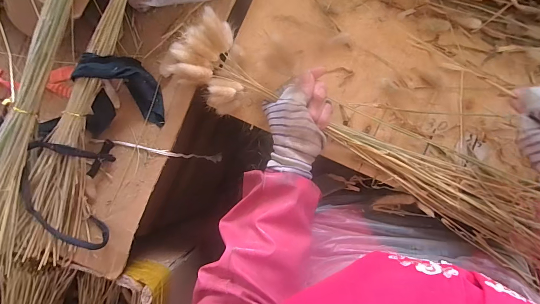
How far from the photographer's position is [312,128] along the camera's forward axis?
1.165ft

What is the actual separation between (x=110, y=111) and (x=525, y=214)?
520 mm

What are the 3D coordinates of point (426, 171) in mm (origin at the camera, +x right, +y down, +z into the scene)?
(190, 23, 367)

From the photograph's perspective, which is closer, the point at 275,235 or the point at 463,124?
the point at 275,235

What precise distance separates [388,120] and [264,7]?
0.761 feet

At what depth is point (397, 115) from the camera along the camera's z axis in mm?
398

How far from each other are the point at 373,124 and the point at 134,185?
0.325 m

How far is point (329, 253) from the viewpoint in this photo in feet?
1.250

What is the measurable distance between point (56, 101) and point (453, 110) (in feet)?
1.739

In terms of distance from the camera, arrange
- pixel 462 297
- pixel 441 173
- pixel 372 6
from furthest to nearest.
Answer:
pixel 372 6
pixel 441 173
pixel 462 297

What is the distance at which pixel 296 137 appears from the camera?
353 mm

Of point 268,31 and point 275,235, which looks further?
point 268,31

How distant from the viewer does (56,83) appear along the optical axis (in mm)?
417

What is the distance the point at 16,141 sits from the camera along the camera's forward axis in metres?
0.316

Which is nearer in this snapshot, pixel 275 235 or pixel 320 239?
pixel 275 235

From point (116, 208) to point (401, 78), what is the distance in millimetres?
410

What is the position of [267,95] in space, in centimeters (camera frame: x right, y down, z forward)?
(-0.3, -7.0, 37.4)

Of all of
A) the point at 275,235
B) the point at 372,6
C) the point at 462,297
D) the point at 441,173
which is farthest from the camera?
the point at 372,6

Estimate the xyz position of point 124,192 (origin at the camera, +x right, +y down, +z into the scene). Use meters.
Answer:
(-0.189, 0.053, 0.392)

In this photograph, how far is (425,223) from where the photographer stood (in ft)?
1.370

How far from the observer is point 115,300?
607 mm

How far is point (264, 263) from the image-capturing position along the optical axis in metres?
0.323

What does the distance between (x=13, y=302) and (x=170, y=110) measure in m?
0.397
